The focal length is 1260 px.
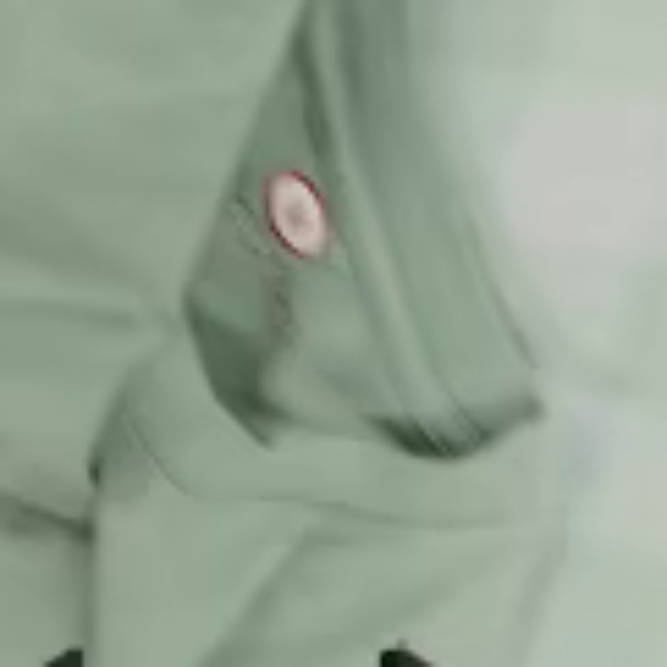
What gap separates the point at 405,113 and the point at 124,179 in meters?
0.08

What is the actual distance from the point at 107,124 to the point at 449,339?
0.11m

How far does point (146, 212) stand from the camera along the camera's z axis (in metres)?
0.34

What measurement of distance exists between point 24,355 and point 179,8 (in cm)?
10.2

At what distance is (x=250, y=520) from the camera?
35.0 cm

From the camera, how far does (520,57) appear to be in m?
0.33

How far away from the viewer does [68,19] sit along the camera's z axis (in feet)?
1.11

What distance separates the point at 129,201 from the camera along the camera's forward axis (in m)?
0.34

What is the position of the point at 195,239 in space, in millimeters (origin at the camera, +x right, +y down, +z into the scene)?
(-37, -25, 344)

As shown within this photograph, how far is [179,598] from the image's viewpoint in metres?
0.36

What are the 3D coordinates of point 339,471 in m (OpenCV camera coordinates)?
(0.002, 0.038, 0.345)

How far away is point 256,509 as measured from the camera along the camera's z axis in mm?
349

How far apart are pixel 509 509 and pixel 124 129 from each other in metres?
0.14

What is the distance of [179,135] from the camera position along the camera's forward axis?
339 mm

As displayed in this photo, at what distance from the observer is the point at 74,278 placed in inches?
13.57

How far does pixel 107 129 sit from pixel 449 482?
0.434 feet

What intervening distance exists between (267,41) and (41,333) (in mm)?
99

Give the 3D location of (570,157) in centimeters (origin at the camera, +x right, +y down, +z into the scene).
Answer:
(5.9, -4.4, 33.0)
